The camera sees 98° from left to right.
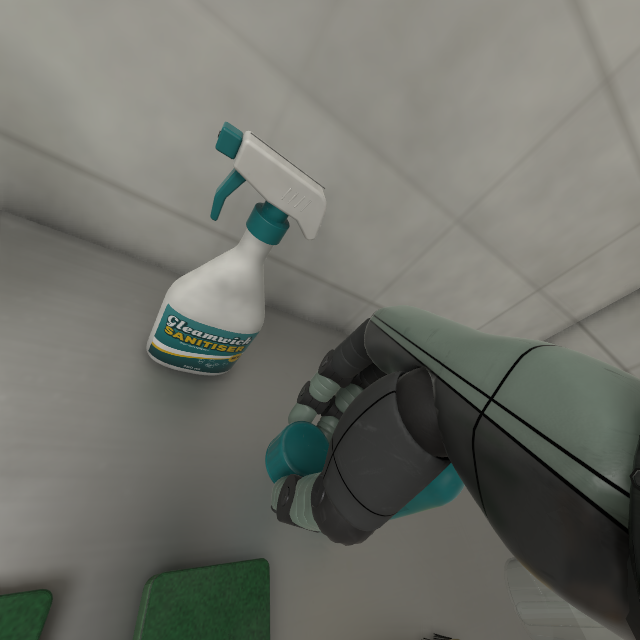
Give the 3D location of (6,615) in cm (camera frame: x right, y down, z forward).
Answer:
(-18.2, 17.1, 16.0)

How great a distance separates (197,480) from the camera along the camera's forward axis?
28.2cm

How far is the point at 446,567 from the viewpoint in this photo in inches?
15.39

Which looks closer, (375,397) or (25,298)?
(375,397)

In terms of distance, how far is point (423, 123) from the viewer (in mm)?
328

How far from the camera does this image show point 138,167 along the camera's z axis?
0.323 metres

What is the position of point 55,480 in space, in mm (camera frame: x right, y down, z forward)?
(-216, 131, 226)

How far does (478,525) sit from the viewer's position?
0.481 metres

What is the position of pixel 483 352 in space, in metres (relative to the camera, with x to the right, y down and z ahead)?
(0.045, 0.009, 0.076)

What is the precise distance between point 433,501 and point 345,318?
0.374 meters

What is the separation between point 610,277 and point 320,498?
79.7 centimetres

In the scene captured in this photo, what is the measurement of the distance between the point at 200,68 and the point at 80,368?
32.1 cm

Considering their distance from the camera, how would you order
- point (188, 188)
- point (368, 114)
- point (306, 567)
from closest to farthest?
point (306, 567) → point (368, 114) → point (188, 188)

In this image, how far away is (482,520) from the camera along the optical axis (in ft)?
1.622

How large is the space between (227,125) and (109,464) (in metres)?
0.298

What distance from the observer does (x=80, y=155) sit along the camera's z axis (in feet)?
1.009

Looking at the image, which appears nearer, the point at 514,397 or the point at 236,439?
the point at 514,397

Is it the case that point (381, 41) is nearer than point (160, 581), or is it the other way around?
point (160, 581)

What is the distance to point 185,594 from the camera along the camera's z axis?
0.207 meters

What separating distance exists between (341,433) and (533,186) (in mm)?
494

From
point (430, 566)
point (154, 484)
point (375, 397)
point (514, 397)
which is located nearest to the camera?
point (514, 397)

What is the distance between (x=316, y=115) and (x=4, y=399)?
0.405 metres

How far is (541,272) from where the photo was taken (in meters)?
0.547
